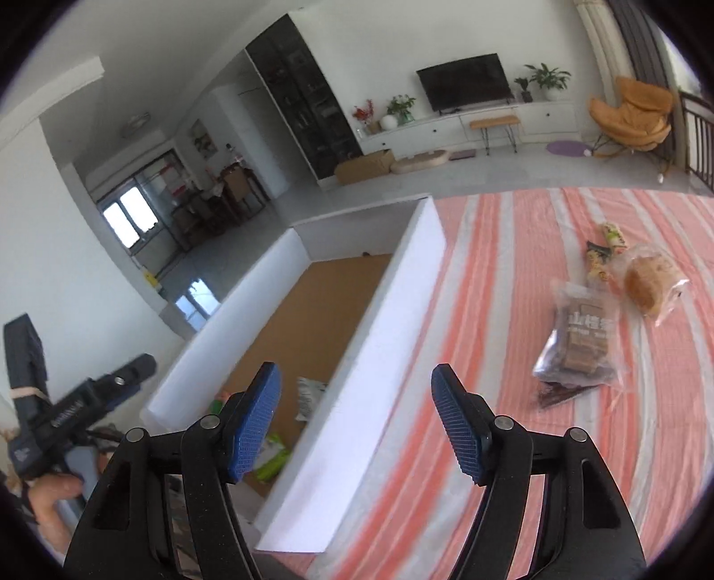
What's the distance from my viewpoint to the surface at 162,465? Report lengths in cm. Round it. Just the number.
6
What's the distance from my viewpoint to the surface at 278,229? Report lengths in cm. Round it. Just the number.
290
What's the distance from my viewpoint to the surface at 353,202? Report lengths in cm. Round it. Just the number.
250
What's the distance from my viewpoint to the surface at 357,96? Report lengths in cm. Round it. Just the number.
252
